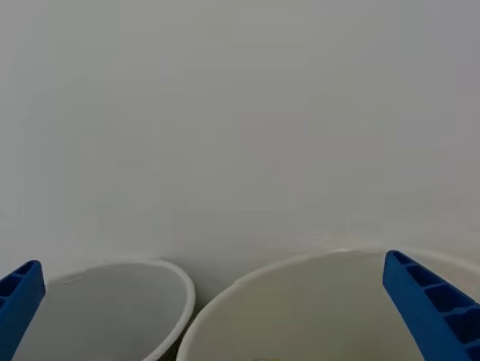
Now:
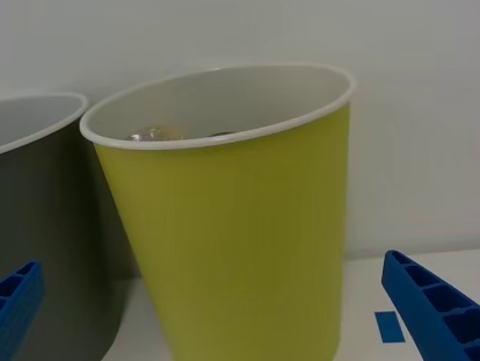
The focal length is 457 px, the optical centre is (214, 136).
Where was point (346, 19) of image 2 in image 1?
out of view
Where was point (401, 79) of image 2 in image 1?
out of view
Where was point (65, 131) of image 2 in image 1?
[169, 355]
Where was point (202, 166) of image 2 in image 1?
out of view
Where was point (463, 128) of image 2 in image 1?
out of view
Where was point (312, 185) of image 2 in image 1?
out of view
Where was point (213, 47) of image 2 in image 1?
[349, 226]
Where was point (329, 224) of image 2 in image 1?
out of view
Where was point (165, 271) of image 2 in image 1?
out of view
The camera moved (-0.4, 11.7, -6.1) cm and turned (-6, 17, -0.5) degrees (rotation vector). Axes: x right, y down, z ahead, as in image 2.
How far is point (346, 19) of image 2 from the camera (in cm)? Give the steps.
Match in image 1: out of view, so can't triangulate
Estimated depth ≈ 41.4 cm
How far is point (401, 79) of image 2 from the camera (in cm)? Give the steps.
Match in image 1: out of view, so can't triangulate
Estimated depth ≈ 42.7 cm
